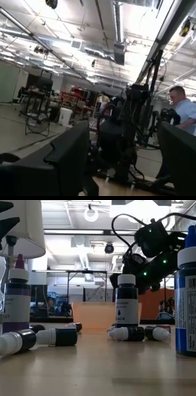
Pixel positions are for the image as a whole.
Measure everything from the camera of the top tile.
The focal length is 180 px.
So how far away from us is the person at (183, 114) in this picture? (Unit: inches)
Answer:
80.4 inches
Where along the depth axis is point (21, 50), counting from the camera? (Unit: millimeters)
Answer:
5580 millimeters
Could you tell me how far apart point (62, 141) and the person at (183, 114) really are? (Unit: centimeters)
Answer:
223.1 centimeters
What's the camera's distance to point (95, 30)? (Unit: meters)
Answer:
4.096 meters
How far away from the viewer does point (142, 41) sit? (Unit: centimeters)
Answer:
388.9 centimeters
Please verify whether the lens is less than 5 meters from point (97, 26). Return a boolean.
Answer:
true
